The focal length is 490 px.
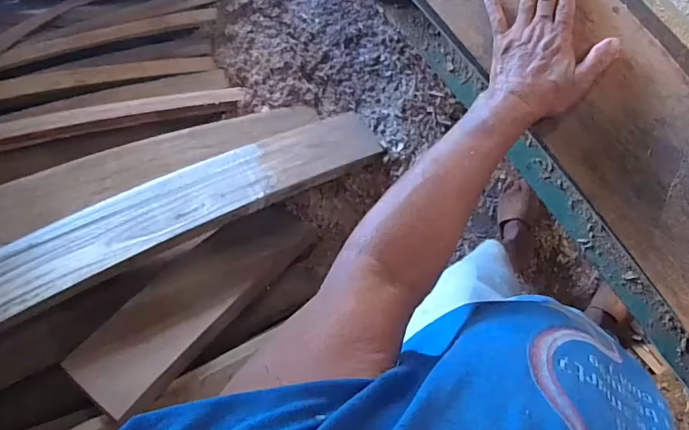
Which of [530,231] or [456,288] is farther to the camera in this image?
[530,231]

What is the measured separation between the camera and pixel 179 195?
1.119 m

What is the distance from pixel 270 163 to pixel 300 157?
9.1 cm

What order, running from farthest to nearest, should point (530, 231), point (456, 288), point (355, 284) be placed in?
point (530, 231)
point (456, 288)
point (355, 284)

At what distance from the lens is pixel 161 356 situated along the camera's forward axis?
35.57 inches

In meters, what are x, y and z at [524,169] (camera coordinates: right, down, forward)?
(0.226, -0.057, 0.586)

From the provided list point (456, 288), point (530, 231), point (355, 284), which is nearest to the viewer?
point (355, 284)

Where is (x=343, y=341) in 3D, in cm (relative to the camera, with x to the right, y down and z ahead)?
(-0.2, 6.8, 26.1)

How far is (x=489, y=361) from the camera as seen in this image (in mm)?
273

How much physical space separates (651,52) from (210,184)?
99.3 cm

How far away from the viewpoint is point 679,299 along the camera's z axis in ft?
1.296

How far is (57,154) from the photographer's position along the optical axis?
1.158m

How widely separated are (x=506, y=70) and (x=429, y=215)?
0.180m

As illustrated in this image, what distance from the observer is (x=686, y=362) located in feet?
1.563

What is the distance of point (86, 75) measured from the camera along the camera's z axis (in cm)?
126.1

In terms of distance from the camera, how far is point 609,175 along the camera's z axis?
16.87 inches

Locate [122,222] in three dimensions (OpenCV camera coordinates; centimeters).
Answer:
(-50.1, 2.2, 101.0)

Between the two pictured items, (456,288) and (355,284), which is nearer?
(355,284)

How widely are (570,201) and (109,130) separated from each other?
1194mm

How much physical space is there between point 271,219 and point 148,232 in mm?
437

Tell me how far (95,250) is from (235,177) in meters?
0.401

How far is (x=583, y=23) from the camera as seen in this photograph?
1.414ft
